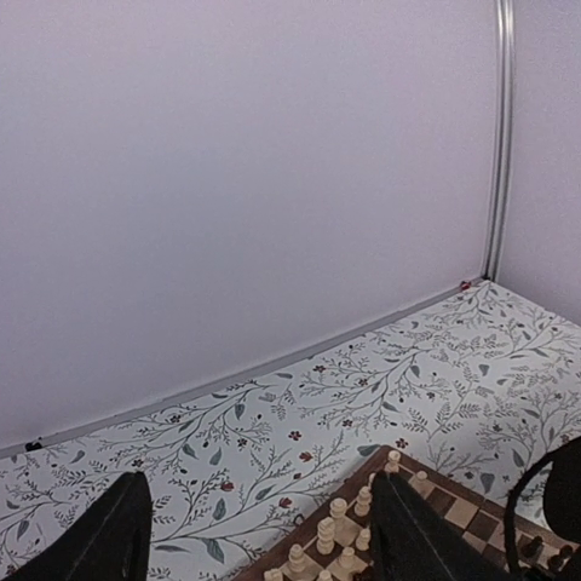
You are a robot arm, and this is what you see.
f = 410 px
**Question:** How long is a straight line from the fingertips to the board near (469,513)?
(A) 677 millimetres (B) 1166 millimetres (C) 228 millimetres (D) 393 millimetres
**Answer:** (D)

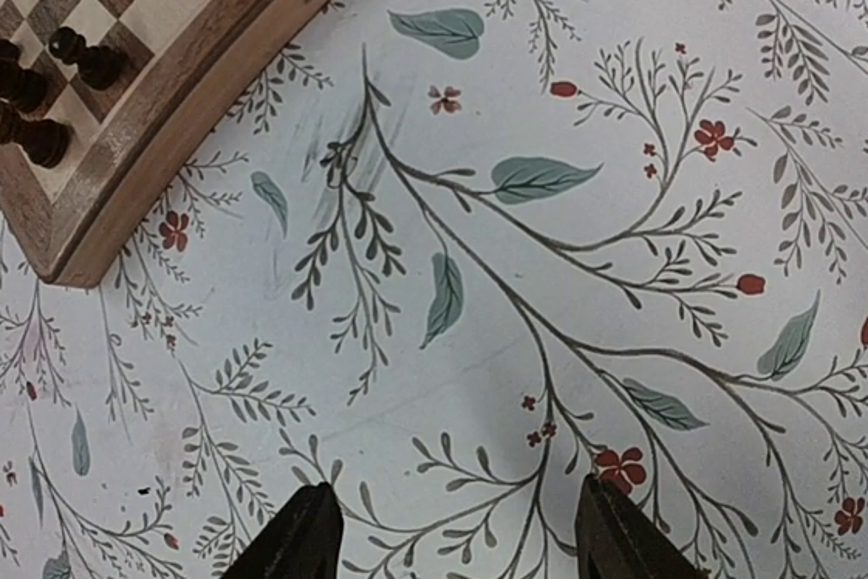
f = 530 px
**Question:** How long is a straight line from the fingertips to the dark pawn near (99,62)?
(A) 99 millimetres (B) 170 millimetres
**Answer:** (B)

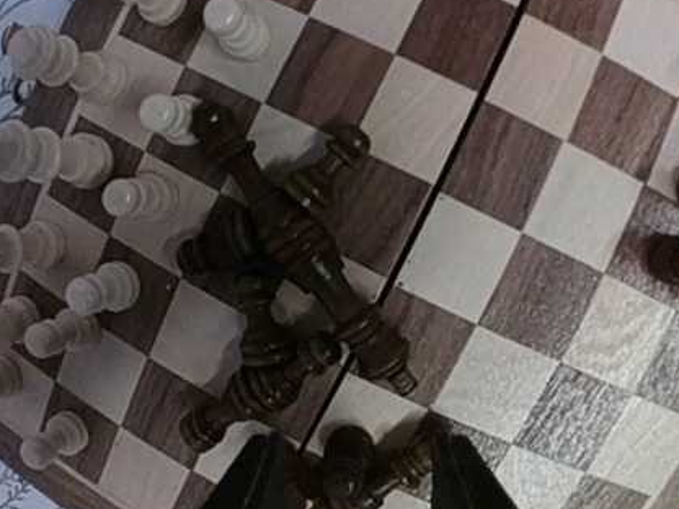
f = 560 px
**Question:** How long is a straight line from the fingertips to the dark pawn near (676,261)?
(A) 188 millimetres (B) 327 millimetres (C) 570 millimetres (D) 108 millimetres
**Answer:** (D)

